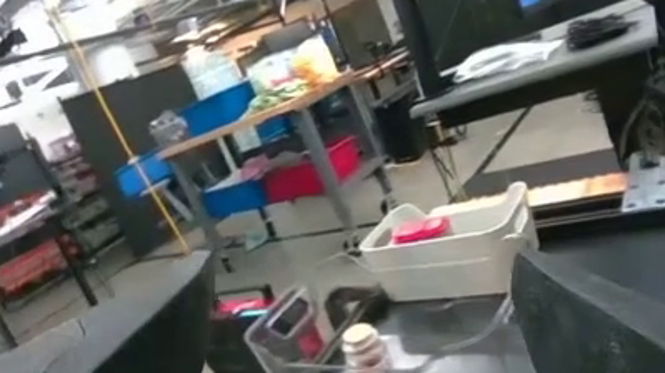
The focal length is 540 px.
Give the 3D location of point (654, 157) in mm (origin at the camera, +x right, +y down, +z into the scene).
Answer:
(432, -39, 735)

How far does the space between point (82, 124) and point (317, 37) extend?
2483 mm

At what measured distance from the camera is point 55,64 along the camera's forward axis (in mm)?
5196

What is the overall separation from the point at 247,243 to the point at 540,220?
3.75 metres

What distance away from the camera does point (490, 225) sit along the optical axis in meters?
0.70

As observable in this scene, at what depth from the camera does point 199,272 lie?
9.5cm

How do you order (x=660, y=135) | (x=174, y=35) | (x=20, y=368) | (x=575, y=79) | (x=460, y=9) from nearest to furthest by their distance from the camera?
(x=20, y=368) < (x=660, y=135) < (x=575, y=79) < (x=460, y=9) < (x=174, y=35)

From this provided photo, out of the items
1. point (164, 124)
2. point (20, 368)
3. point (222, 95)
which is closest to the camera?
point (20, 368)

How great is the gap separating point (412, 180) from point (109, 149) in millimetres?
2767

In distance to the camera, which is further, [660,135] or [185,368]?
[660,135]

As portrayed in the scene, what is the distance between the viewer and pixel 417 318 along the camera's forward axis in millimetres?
645

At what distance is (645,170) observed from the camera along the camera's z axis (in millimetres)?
715

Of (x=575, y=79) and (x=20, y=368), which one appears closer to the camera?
(x=20, y=368)

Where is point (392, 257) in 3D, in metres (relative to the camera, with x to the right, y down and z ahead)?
(0.073, 0.086, 0.666)

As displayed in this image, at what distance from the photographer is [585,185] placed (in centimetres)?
78.7

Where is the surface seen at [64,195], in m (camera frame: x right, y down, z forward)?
(-1.625, 0.055, 3.209)

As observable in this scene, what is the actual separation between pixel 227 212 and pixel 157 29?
2366 millimetres

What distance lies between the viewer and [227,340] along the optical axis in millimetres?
2265

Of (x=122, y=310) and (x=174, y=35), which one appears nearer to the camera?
(x=122, y=310)

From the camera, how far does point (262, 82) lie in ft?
11.23

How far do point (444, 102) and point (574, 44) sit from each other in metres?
0.27

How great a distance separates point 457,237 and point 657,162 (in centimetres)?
32.7

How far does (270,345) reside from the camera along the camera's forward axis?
0.55 m
